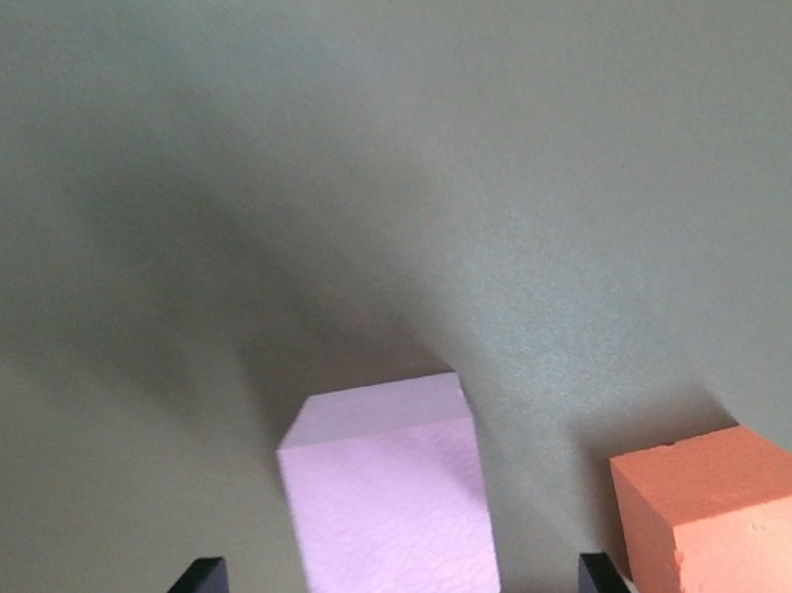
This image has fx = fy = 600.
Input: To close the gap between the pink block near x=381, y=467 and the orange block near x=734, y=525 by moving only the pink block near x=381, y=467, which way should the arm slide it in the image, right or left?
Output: right
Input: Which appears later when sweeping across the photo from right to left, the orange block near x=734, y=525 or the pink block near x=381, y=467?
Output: the pink block
